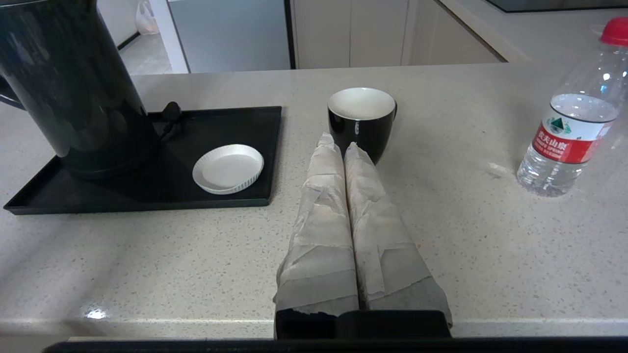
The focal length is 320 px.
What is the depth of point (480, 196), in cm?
41.1
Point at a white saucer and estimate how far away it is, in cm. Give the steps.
Position in the image: (227, 169)
Endpoints: (194, 180), (262, 158)
Size in pixels = sqrt((262 - 194)^2 + (180 - 158)^2) = 71 px
True size: about 10.0 cm
Depth = focal length * true size / size in pixels = 320 * 10.0 / 71 = 45.1 cm
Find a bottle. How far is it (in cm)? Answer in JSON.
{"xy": [589, 96], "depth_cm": 32.5}
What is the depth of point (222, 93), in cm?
66.0
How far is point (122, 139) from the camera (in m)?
0.46
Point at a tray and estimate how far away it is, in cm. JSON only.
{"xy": [158, 187], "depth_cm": 44.3}
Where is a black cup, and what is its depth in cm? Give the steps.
Position in the image: (360, 106)
Endpoints: (328, 116), (391, 129)
Size in pixels = sqrt((391 - 328)^2 + (129 - 116)^2) = 64 px
True size: about 8.1 cm
Depth = focal length * true size / size in pixels = 320 * 8.1 / 64 = 40.5 cm
